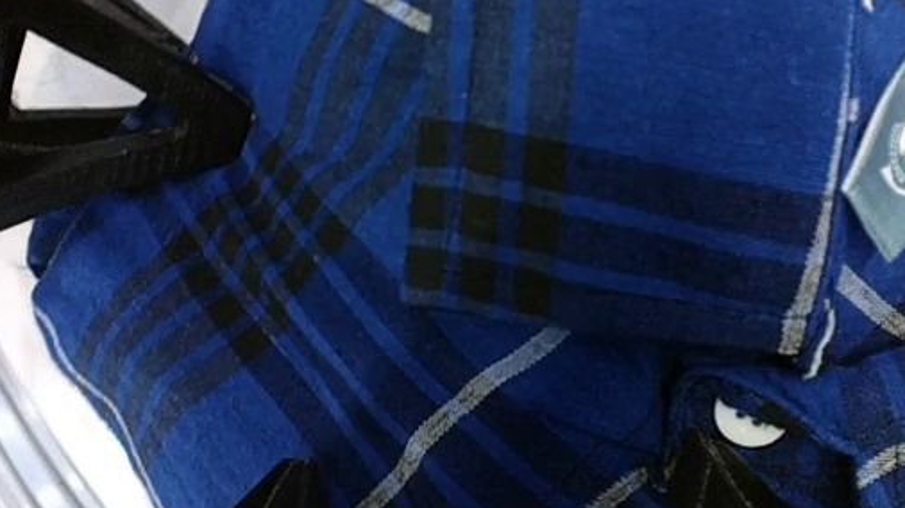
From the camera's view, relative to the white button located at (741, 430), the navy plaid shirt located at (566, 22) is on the left.
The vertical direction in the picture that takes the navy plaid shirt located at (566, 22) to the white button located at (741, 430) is down.
